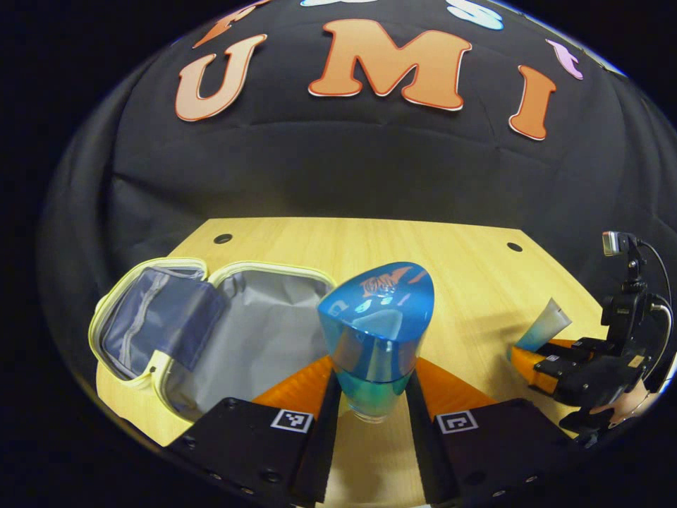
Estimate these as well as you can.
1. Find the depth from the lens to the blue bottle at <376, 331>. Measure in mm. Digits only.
65
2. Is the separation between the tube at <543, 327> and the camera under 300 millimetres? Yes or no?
Yes.
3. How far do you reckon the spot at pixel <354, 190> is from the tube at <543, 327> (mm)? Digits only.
559
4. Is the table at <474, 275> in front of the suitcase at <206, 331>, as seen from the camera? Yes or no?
No.
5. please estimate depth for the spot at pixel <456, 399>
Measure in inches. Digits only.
2.8
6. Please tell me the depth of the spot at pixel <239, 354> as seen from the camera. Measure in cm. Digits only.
27.7
